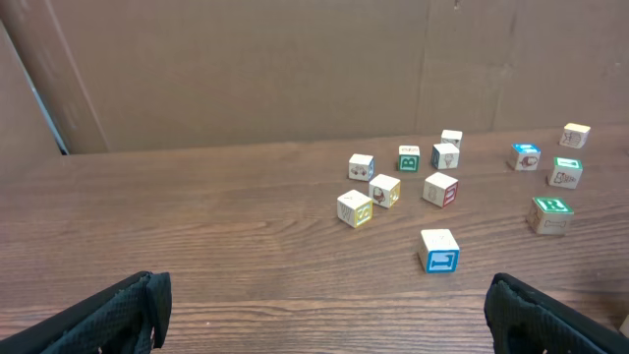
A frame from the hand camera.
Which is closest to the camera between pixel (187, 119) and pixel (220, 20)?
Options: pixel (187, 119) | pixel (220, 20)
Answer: pixel (220, 20)
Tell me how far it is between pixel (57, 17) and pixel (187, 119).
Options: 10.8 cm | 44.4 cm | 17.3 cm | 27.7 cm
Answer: 27.7 cm
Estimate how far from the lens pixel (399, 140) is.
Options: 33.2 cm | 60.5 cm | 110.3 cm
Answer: 60.5 cm
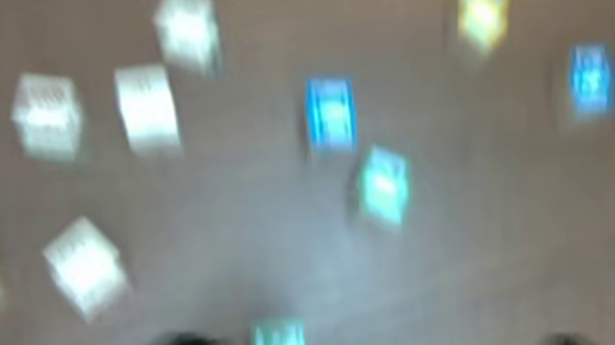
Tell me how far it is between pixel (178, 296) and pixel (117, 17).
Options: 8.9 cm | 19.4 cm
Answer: 19.4 cm
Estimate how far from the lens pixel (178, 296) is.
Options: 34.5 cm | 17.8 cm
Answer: 34.5 cm
